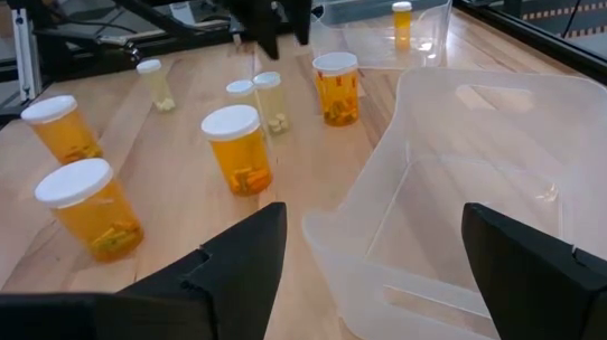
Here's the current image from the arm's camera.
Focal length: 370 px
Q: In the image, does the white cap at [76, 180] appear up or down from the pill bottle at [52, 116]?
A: down
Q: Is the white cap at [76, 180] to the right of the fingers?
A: No.
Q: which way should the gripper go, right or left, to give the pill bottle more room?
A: right
